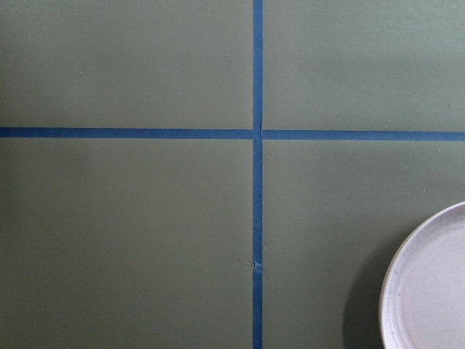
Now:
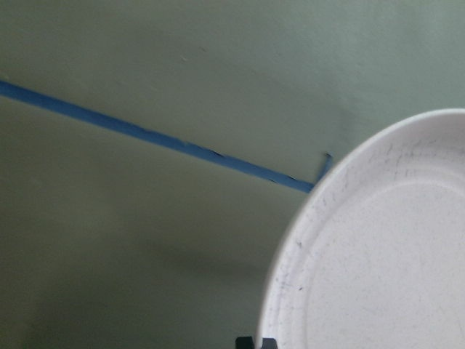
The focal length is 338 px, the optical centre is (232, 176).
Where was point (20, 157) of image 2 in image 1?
[391, 176]
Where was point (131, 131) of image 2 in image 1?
[452, 137]
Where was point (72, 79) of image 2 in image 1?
[406, 114]
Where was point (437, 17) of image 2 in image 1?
out of view
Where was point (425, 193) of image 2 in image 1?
out of view
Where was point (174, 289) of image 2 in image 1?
out of view
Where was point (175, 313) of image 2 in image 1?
out of view
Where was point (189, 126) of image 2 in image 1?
out of view
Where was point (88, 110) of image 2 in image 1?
[422, 132]
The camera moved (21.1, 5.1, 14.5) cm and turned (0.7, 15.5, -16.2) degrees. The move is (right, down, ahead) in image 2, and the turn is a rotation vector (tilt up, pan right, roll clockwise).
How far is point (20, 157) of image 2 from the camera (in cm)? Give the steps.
In image 1: (391, 176)
Lens distortion: small
Without the rotation = (391, 176) rotated by (-0.7, -15.5, 16.2) degrees = (285, 209)
Disparity in x = 285 - 20 = 265 px
Pixels from centre = 285 - 232 = 53 px
Depth = (focal length * move right - pixels from centre * move ahead) / disparity = (338 * 21.1 - 53 * 14.5) / 265 = (7131.8 - 768.5) / 265 = 6363.3 / 265 = 24.0 cm
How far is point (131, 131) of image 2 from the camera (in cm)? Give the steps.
In image 1: (452, 137)
Lens distortion: small
Without the rotation = (452, 137) rotated by (-0.7, -15.5, 16.2) degrees = (341, 189)
Disparity in x = 341 - 131 = 210 px
Pixels from centre = 341 - 232 = 109 px
Depth = (focal length * move right - pixels from centre * move ahead) / disparity = (338 * 21.1 - 109 * 14.5) / 210 = (7131.8 - 1580.5) / 210 = 5551.3 / 210 = 26.4 cm
